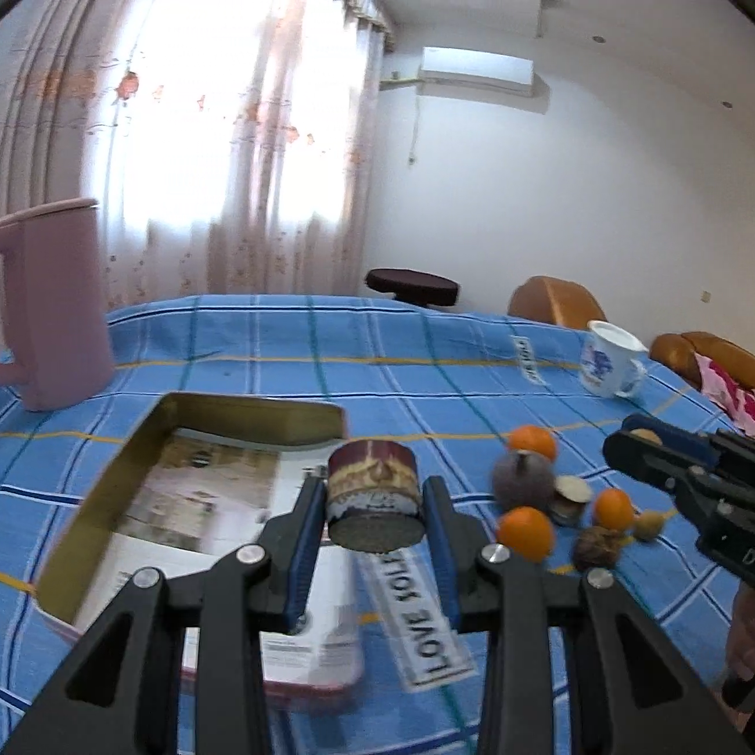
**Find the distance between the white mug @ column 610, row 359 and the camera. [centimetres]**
44.0 cm.

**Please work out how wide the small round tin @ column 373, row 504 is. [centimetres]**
3.0 cm.

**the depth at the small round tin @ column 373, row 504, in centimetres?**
10.3 cm.

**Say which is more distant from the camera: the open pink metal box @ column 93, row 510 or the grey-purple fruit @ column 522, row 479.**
The grey-purple fruit.

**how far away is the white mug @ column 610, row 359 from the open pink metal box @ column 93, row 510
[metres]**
0.600 m.

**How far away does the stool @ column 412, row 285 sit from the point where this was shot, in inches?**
80.8 in.

